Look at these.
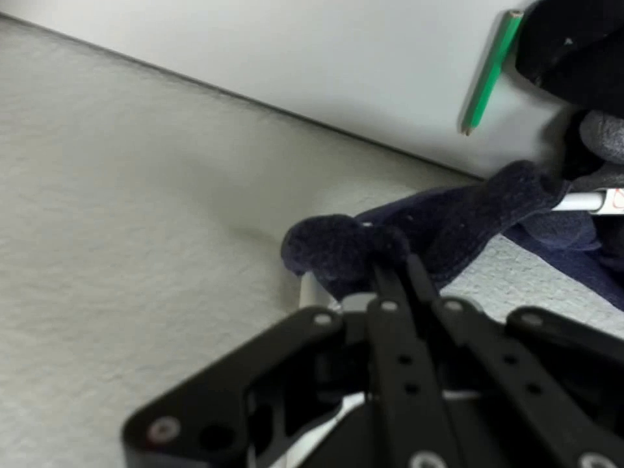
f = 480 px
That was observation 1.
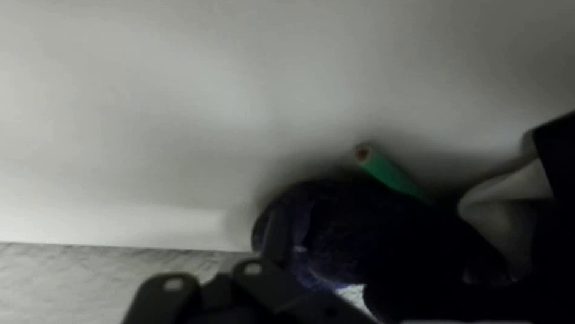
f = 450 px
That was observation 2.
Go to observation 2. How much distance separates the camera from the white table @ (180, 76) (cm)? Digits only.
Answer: 12.1
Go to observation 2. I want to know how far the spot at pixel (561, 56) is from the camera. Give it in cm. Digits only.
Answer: 11.6
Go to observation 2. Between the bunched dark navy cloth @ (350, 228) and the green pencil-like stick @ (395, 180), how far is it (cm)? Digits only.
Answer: 2.5
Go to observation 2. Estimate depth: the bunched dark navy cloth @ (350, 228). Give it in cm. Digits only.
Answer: 16.3
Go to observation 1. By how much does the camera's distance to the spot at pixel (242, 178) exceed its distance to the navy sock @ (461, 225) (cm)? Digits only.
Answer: 9.0
